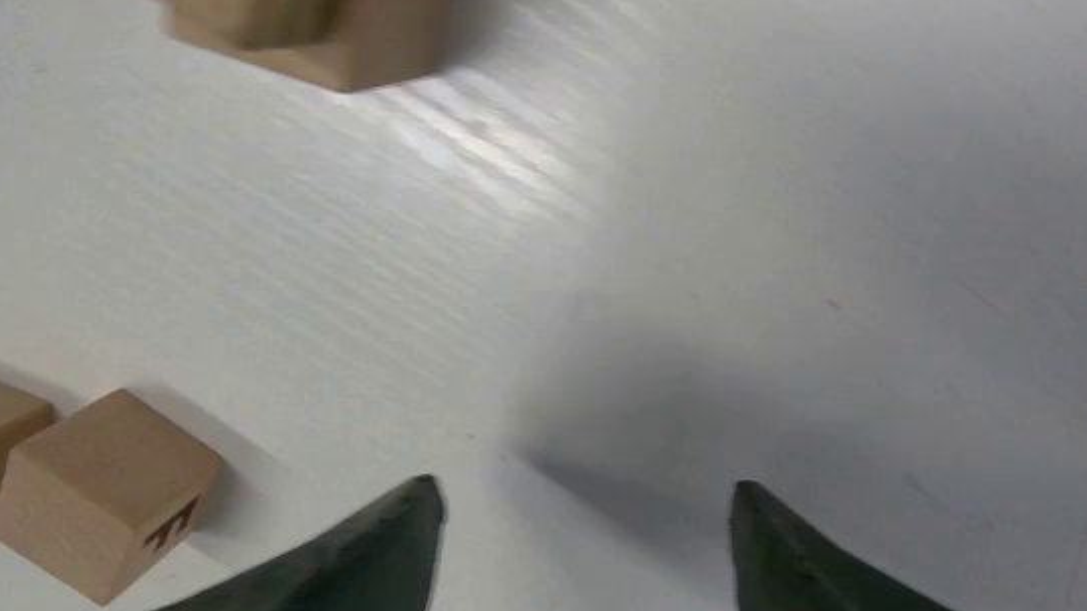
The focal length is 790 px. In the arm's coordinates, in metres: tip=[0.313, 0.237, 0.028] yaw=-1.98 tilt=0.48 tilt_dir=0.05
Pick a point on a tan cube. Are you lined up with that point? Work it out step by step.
Tan cube: pixel (107, 491)
Going straight down, the gripper lands at: (603, 456)
Error right in the picture: about -0.101 m
Error up in the picture: about -0.008 m
Picture right, in the arm's axes = (cos(yaw), sin(yaw)) = (cos(-1.98), sin(-1.98)) = (-0.398, -0.917)
Picture up, in the arm's axes = (-sin(yaw), cos(yaw)) = (0.917, -0.398)
Move = error right * picture right + error up * picture up = -0.101 * (-0.398, -0.917) + (-0.008) * (0.917, -0.398) = (0.033, 0.096) m
Target = tip + move = (0.313, 0.237) + (0.033, 0.096) = (0.346, 0.333) m
Distance to move = sqrt(0.033^2 + 0.096^2) = 0.102 m
Lined up (within 0.02 m)? 0.102 >= 0.02, so no
